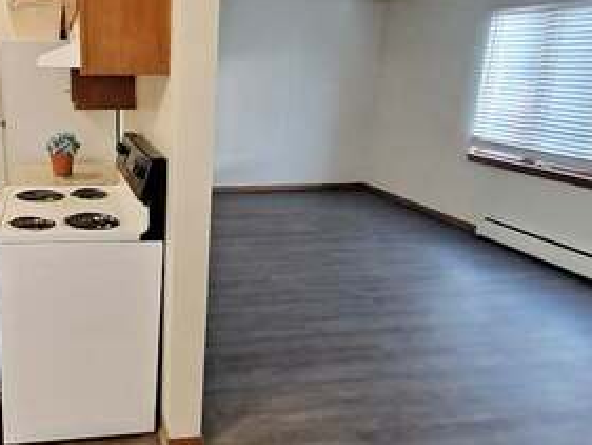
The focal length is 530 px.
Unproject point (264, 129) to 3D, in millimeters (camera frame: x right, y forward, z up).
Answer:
(-442, 6375, 1101)

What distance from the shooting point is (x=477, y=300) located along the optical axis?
3.98 meters

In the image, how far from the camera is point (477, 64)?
5.48 m

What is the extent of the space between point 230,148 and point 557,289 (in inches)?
135

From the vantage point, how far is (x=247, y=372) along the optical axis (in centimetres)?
273

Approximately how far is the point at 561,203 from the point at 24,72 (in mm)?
4194

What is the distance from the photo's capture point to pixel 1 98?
3.63 m

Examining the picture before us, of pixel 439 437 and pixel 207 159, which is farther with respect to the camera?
pixel 439 437

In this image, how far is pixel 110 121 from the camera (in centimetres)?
389

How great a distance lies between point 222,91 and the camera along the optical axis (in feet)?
20.0

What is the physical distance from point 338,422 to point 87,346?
1.16 m

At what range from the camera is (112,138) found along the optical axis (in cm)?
394

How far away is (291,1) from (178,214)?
4942mm

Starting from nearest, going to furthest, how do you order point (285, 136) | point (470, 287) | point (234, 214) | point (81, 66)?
point (81, 66), point (470, 287), point (234, 214), point (285, 136)

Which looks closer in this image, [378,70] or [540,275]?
[540,275]

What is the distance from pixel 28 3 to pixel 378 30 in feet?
14.5

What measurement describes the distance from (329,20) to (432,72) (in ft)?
4.26

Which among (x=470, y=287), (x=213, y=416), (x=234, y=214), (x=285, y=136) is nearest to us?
(x=213, y=416)

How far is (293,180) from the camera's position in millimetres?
6713

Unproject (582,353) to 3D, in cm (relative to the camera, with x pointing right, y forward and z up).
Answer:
(144, 342, -70)

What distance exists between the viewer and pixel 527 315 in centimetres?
383

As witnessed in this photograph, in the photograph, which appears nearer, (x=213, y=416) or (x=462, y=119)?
(x=213, y=416)

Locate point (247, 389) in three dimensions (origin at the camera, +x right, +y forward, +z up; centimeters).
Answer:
(-26, 260, -79)
